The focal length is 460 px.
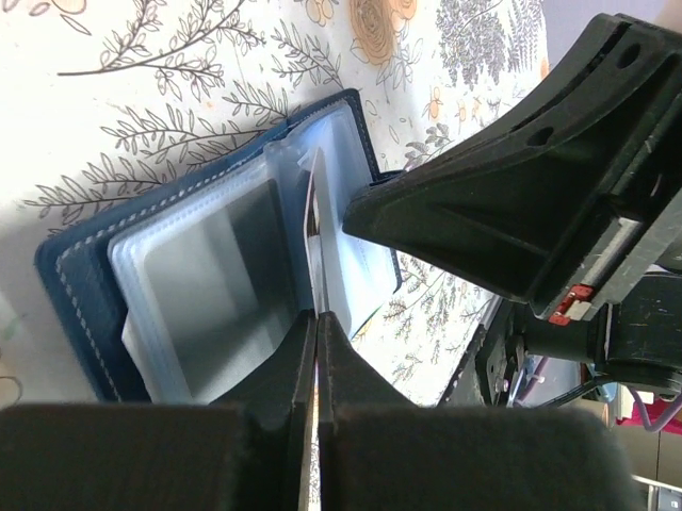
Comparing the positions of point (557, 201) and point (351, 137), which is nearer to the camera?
point (557, 201)

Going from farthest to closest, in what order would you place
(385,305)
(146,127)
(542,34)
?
(542,34) → (385,305) → (146,127)

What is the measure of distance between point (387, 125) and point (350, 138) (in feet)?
0.160

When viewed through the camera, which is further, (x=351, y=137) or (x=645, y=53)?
(x=351, y=137)

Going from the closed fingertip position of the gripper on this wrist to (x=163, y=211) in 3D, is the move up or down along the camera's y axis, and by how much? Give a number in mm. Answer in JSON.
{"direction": "up", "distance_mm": 31}

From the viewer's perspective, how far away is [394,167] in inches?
9.75

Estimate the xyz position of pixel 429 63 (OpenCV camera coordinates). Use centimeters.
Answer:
(5.3, -11.6, 27.9)

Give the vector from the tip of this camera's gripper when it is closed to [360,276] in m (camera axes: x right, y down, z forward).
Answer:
(0.016, -0.011, 0.057)

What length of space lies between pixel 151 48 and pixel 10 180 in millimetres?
55

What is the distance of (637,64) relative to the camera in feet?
0.452

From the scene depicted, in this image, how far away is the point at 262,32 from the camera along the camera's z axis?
165 mm

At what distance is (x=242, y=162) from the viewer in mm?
140

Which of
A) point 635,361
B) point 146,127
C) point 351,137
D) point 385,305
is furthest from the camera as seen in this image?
point 635,361

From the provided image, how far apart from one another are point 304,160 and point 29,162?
0.085 meters

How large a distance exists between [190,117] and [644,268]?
0.161m

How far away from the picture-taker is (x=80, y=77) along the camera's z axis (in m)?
0.114

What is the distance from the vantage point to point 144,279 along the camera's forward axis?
0.107 meters

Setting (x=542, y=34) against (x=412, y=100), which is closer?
(x=412, y=100)

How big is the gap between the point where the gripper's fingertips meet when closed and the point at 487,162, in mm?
82

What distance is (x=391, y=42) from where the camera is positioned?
24.0 cm

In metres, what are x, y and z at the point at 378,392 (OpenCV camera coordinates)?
(0.007, 0.024, 0.082)

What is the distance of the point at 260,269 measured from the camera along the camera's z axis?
0.483ft

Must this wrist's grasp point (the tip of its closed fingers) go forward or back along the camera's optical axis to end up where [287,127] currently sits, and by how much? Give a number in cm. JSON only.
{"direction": "forward", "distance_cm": 2.2}

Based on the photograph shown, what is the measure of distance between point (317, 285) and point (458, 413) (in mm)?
131

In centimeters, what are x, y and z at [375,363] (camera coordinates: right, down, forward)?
(1.8, 5.6, 23.9)

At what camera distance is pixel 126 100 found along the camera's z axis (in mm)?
124

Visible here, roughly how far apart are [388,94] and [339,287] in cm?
11.2
